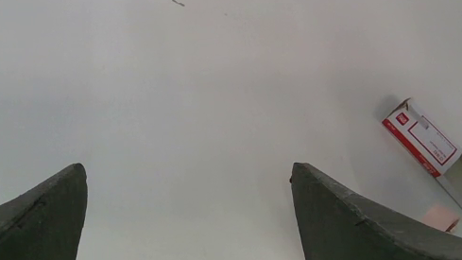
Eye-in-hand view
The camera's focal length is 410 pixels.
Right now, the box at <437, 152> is 30.2 cm from the gripper tips.
